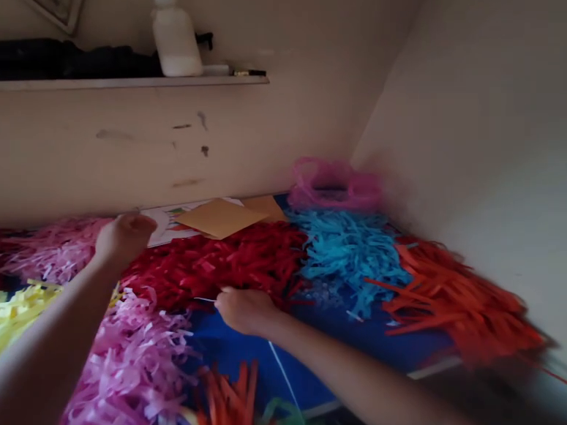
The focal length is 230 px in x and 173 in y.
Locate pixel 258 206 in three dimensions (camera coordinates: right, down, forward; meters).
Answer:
(-0.074, -0.023, 0.667)

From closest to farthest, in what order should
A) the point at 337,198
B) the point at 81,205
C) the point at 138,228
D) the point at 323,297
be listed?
the point at 138,228 < the point at 323,297 < the point at 81,205 < the point at 337,198

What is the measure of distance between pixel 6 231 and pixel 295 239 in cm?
70.3

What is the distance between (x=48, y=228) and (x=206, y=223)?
1.233 feet

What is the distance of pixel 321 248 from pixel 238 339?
264 millimetres

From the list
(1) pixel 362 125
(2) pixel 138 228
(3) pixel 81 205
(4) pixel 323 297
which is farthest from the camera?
(1) pixel 362 125

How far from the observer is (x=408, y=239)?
2.050 feet

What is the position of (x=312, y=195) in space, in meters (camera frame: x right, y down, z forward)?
(0.069, -0.056, 0.582)

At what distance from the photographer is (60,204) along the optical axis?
47.9 centimetres

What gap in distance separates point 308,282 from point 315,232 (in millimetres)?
141

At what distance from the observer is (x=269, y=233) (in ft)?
1.77

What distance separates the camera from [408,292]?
1.448ft

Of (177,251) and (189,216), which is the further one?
(189,216)

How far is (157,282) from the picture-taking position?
1.310ft

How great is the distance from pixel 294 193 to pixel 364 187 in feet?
0.60

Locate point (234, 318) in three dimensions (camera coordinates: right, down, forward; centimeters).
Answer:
(-7.4, 21.5, 34.3)

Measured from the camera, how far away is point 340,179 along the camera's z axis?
26.12 inches

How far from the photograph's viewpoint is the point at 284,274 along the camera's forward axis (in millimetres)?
457

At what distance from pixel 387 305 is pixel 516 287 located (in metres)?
0.38

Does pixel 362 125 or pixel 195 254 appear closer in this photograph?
pixel 195 254

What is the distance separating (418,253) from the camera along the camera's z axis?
52.6 centimetres

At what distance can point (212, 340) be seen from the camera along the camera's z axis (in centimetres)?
35.5

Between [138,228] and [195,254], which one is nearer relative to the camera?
[138,228]
